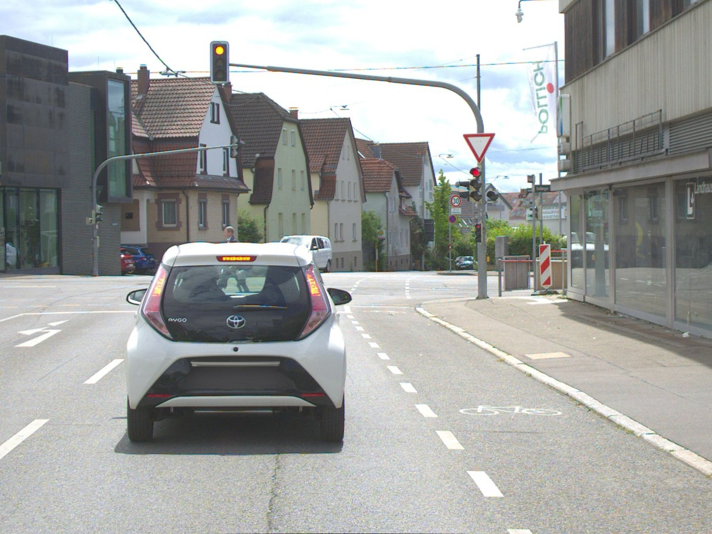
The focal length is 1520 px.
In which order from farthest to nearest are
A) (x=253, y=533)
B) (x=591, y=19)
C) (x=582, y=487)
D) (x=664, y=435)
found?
(x=591, y=19) > (x=664, y=435) > (x=582, y=487) > (x=253, y=533)

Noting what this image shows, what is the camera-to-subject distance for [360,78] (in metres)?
36.8

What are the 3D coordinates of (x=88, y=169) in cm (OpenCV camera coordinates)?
(-1233, -446, 7005)

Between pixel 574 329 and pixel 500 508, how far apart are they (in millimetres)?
16159

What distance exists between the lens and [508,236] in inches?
2814

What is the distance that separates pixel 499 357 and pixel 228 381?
9936 millimetres

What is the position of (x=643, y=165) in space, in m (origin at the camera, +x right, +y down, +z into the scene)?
(4.83, -1.69, 25.67)

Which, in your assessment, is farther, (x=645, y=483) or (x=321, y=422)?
(x=321, y=422)

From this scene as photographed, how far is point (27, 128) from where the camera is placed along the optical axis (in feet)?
207

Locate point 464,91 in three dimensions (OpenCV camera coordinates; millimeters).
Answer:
(2638, -4246, 37161)

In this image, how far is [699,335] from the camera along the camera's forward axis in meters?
21.7

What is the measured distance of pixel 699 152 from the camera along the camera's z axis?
21.6 m

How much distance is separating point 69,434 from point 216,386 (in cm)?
183

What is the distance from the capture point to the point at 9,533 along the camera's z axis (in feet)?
25.6

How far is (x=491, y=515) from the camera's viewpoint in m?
8.69

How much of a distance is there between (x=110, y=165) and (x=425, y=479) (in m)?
64.1

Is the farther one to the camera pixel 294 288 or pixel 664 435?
pixel 664 435

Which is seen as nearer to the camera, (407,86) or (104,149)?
(407,86)

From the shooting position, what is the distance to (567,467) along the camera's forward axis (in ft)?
34.4

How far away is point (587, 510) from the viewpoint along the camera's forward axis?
8.79 m

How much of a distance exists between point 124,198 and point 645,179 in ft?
168

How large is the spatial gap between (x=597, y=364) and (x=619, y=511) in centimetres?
958

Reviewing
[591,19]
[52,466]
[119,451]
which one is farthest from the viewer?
[591,19]
